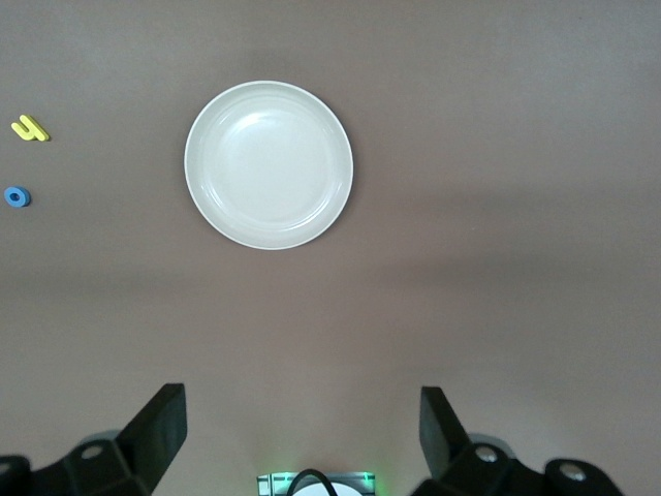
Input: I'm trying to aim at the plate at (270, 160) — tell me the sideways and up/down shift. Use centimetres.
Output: 6.3 centimetres to the left, 13.0 centimetres up
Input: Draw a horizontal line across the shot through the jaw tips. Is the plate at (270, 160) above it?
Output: yes
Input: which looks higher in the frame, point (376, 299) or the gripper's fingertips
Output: point (376, 299)
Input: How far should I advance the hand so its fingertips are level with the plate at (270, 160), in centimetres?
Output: 34.2 centimetres
